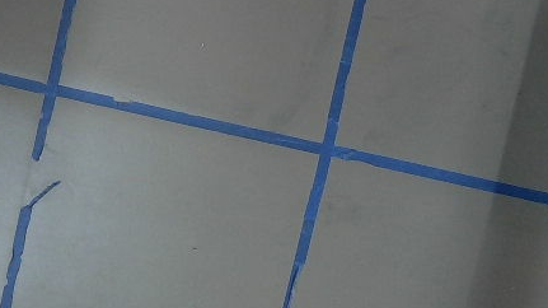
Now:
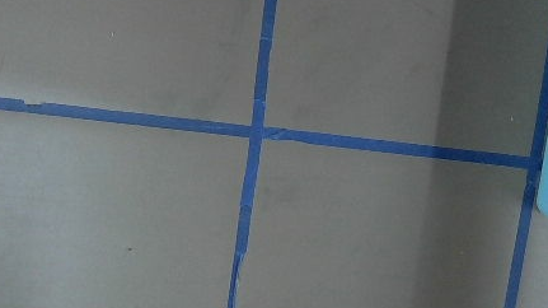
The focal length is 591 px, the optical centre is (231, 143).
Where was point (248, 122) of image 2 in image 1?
[320, 140]
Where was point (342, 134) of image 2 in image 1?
[409, 160]
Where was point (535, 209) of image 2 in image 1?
out of view
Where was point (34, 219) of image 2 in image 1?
[109, 210]
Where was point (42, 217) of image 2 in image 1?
[117, 208]
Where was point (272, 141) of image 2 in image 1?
[341, 160]
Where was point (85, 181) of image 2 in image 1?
[161, 179]
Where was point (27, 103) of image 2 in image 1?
[116, 100]
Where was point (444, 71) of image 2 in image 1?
[513, 111]
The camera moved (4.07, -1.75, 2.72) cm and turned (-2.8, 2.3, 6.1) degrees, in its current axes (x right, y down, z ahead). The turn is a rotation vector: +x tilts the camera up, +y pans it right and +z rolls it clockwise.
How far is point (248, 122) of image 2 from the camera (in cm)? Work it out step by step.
Same point in image 1: (320, 140)
Lens distortion: small
Without the rotation = (320, 140) rotated by (2.8, -2.3, -6.1) degrees = (294, 103)
Shift in x = 294 - 248 = 46 px
Pixels from centre = 294 - 231 = 63 px
Depth = (focal length * move right - pixels from centre * move ahead) / shift = (591 * 4.07 - 63 * 2.72) / 46 = (2405.37 - 171.36) / 46 = 2234.01 / 46 = 48.6 cm
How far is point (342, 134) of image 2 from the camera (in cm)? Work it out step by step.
Same point in image 1: (409, 160)
Lens distortion: small
Without the rotation = (409, 160) rotated by (2.8, -2.3, -6.1) degrees = (383, 114)
Shift in x = 383 - 342 = 41 px
Pixels from centre = 383 - 231 = 152 px
Depth = (focal length * move right - pixels from centre * move ahead) / shift = (591 * 4.07 - 152 * 2.72) / 41 = (2405.37 - 413.44) / 41 = 1991.93 / 41 = 48.6 cm
